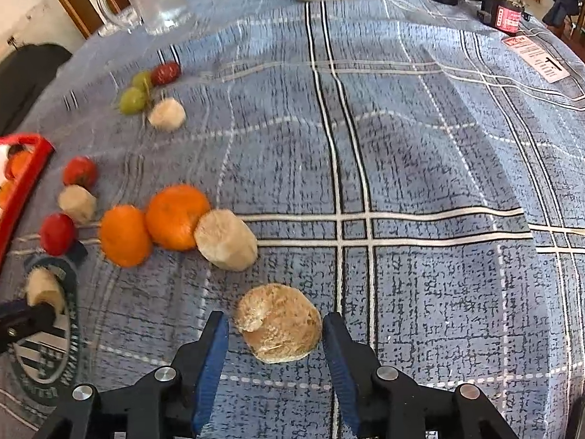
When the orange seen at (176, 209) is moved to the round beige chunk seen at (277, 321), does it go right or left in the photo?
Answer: right
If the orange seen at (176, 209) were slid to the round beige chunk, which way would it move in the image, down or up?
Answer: down
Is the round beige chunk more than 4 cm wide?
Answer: no
